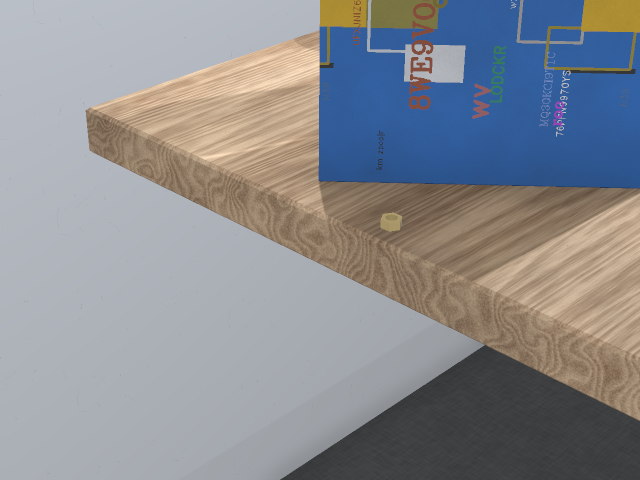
> What's the camera's distance to the nut @ x=391, y=222? In cm, please.
58.1
> Give me the depth of pixel x=29, y=423. In cm, please.
112.8
> Estimate depth: pixel x=129, y=361. In cm, please.
119.8
